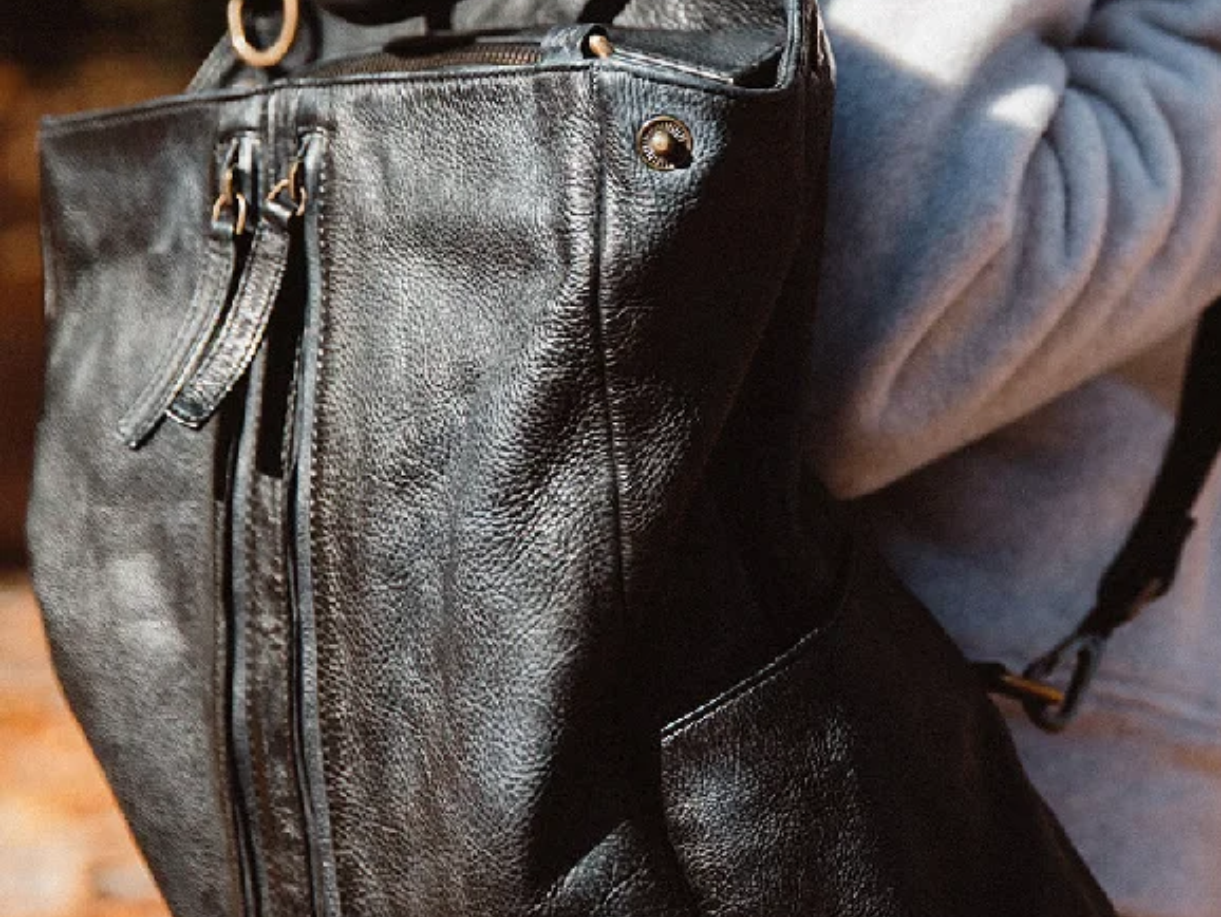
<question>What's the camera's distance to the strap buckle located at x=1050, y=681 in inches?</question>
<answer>43.1</answer>
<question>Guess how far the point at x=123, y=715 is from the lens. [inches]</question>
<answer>40.7</answer>
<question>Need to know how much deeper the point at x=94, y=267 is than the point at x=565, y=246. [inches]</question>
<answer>6.2</answer>
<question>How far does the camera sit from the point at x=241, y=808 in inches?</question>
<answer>39.1</answer>
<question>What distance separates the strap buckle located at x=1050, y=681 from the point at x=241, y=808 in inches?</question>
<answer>11.2</answer>
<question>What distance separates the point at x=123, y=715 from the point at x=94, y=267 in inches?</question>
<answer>6.0</answer>
